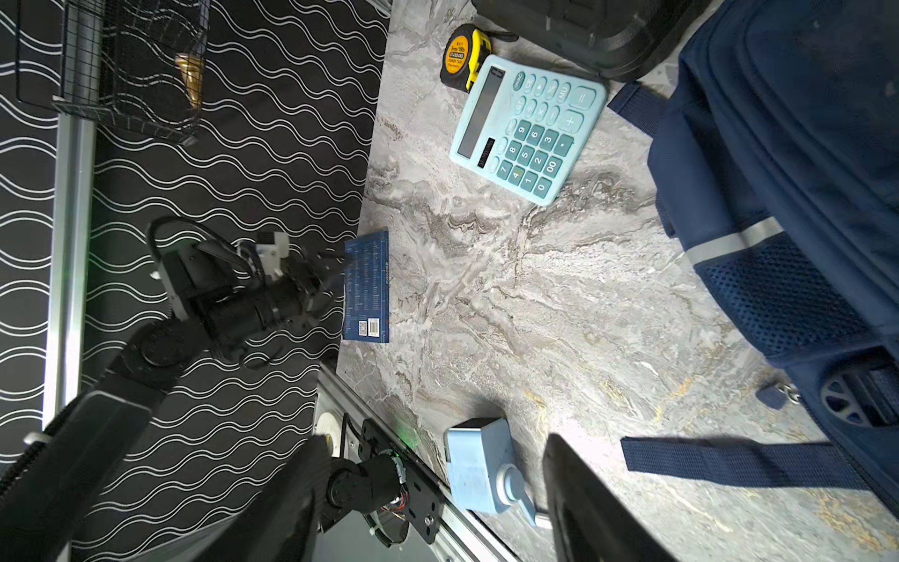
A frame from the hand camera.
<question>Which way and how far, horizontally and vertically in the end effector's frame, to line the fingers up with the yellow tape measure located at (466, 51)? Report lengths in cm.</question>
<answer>Right 3.3 cm, up 14.8 cm</answer>
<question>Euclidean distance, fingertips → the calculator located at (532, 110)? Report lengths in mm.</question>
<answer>352 mm</answer>
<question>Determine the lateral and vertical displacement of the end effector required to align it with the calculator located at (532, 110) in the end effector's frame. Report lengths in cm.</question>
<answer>Right 10.1 cm, up 8.6 cm</answer>
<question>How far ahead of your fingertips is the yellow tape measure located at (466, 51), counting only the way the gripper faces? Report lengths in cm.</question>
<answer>41.9 cm</answer>
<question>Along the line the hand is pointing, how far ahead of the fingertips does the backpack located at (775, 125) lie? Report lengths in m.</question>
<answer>0.140 m</answer>
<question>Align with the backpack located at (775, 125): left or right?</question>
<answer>Right</answer>
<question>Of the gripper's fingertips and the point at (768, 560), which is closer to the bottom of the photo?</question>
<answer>The point at (768, 560)</answer>
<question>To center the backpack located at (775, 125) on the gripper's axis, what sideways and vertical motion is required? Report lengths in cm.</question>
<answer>Right 19.7 cm, up 7.9 cm</answer>
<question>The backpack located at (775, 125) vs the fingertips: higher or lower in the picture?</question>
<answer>Higher</answer>
